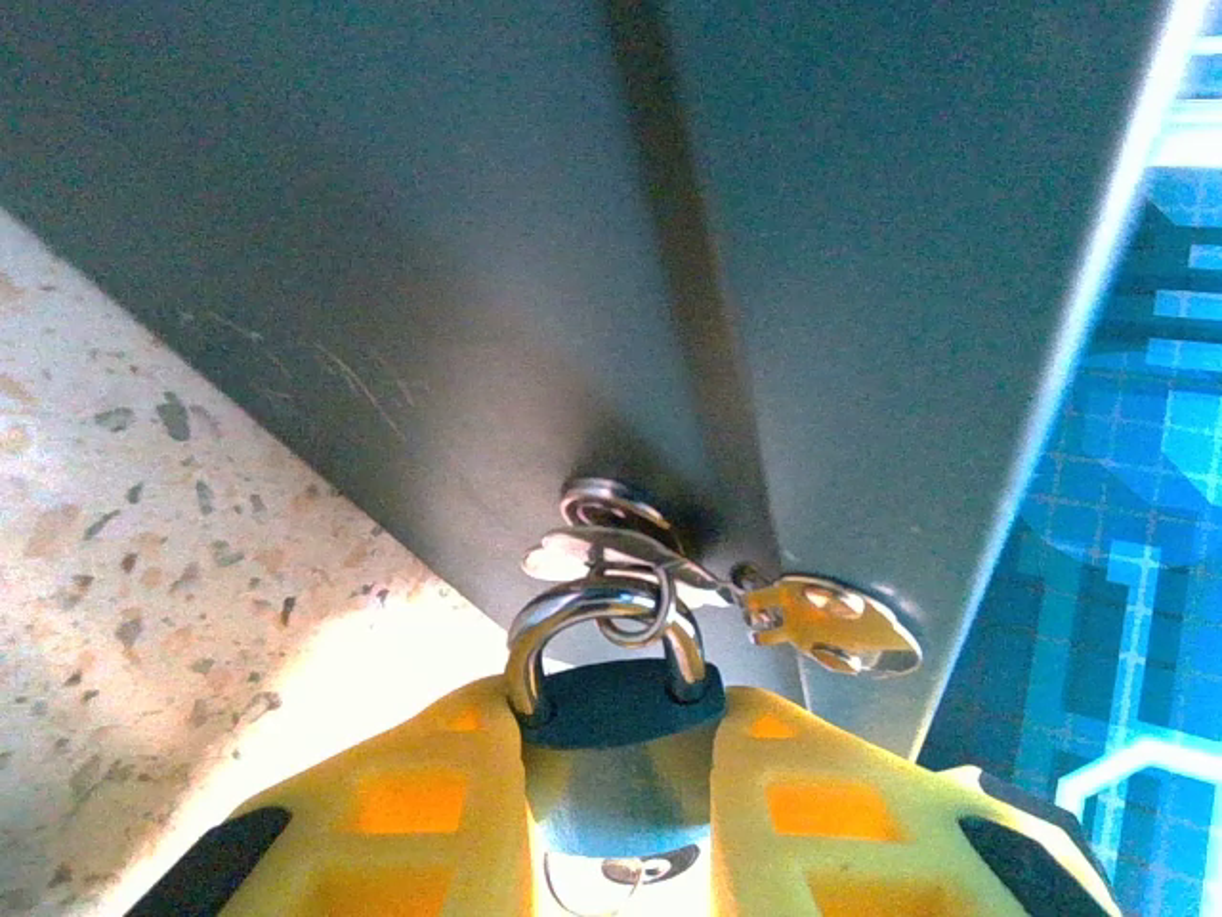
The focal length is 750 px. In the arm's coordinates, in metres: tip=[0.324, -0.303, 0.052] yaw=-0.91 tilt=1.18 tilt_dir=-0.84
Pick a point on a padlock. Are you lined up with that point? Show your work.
Padlock: pixel (611, 711)
Going straight down, the gripper lands at: (367, 651)
Gap right in the image ≈ -0.005 m (measured parallel to the ground, though from here the point appears right of the landing spot)
Gap up in the image ≈ 0.008 m (measured parallel to the ground, though from here the point appears below the landing spot)
Image right, in the arm's axes = (cos(yaw), sin(yaw)) = (cos(-0.91), sin(-0.91)) = (0.614, -0.790)
Image up, in the arm's axes = (-sin(yaw), cos(yaw)) = (0.790, 0.614)
Move = gap right × image right + gap up × image up = -0.005 × (0.614, -0.790) + 0.008 × (0.790, 0.614) = (0.003, 0.009) m
Target = tip + move = (0.324, -0.303) + (0.003, 0.009) = (0.327, -0.294) m
Length of the move = √(0.003² + 0.009²) = 0.009 m
Lined up (within 0.02 m)? 0.009 < 0.02, so yes
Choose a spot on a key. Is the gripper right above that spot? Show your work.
Key: pixel (833, 627)
Going straight down, the gripper lands at: (367, 651)
Gap right in the image ≈ 0.003 m
Gap up in the image ≈ 0.019 m
Image right, in the arm's axes = (cos(yaw), sin(yaw)) = (cos(-0.91), sin(-0.91)) = (0.614, -0.790)
Image up, in the arm's axes = (-sin(yaw), cos(yaw)) = (0.790, 0.614)
Move = gap right × image right + gap up × image up = 0.003 × (0.614, -0.790) + 0.019 × (0.790, 0.614) = (0.017, 0.009) m
Target = tip + move = (0.324, -0.303) + (0.017, 0.009) = (0.341, -0.294) m
Length of the move = √(0.017² + 0.009²) = 0.019 m
Lined up (within 0.02 m)? 0.019 < 0.02, so yes
